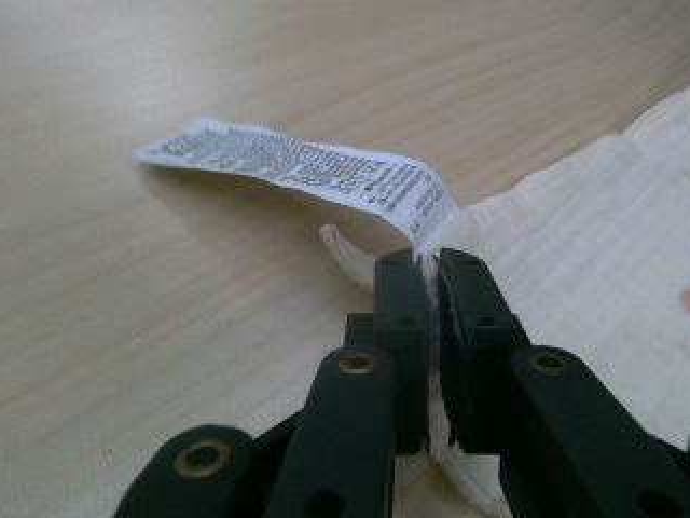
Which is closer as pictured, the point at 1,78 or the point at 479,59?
the point at 1,78

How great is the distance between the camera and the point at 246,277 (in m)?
0.13

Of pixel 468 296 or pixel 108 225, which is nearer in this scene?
pixel 468 296

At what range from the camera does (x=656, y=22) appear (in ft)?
0.84

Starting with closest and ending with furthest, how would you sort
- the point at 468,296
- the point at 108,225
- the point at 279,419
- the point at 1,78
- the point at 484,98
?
the point at 468,296 < the point at 279,419 < the point at 108,225 < the point at 1,78 < the point at 484,98

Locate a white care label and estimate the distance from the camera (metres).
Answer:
[302,167], 0.124 metres

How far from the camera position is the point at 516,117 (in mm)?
184

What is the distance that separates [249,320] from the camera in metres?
0.12

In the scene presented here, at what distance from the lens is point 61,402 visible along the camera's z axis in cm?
10.4

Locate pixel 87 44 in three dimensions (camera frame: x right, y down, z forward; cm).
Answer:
(-8.8, -7.3, 16.6)

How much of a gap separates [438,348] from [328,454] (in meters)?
0.04

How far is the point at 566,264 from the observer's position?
0.451ft

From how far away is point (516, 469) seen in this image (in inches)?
2.73

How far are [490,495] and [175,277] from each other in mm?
89

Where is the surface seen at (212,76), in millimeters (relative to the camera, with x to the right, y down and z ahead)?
(-46, -64, 168)

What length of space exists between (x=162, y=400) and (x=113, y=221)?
0.170 feet

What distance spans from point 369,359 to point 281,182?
66mm

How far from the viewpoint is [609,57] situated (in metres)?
0.23
